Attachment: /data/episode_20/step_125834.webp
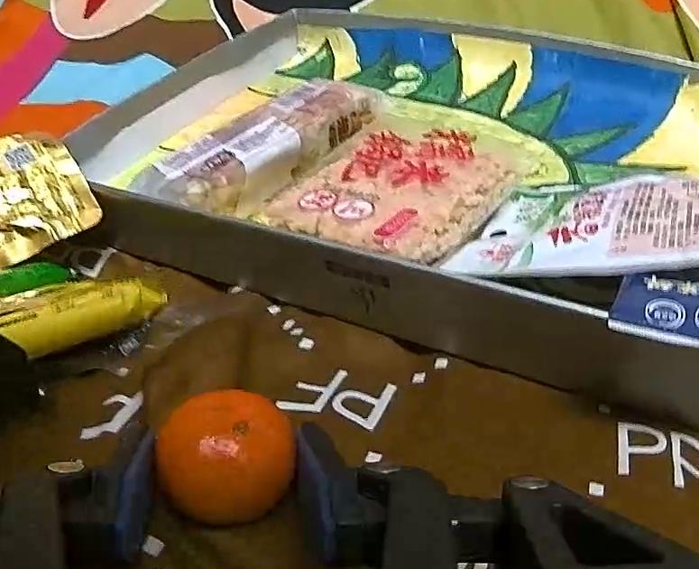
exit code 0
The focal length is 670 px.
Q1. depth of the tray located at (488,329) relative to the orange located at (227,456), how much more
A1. 73 mm

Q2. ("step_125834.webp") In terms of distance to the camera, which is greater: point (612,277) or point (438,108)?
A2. point (438,108)

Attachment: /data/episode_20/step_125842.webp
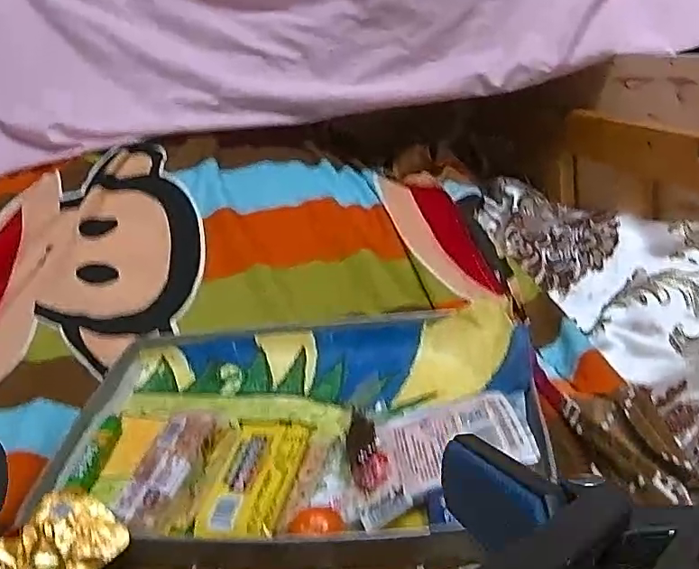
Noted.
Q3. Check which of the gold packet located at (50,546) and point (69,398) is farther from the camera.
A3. point (69,398)

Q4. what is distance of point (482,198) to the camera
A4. 800 mm

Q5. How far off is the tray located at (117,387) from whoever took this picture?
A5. 589 mm

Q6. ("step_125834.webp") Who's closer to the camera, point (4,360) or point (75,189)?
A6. point (4,360)

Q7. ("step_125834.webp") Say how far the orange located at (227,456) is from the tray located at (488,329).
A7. 103 mm

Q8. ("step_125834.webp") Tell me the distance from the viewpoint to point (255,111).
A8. 325 mm

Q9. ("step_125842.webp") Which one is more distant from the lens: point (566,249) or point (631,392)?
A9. point (566,249)

